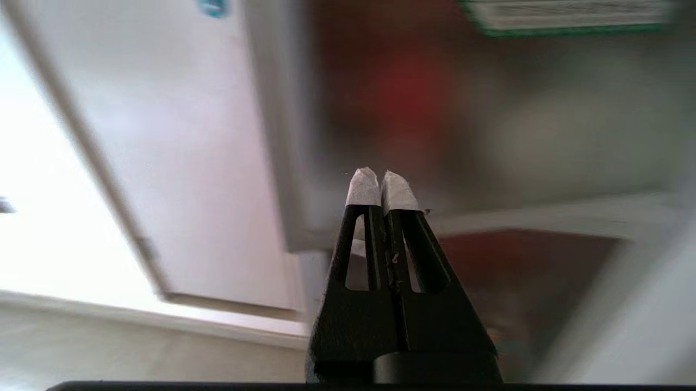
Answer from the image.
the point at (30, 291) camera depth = 154.5 centimeters
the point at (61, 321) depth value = 148.9 centimeters
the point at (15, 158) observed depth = 102.5 centimeters
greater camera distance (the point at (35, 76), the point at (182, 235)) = the point at (182, 235)
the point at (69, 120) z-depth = 90.6 centimeters
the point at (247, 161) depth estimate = 91.7 centimeters
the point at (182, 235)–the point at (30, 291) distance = 101.1 centimeters
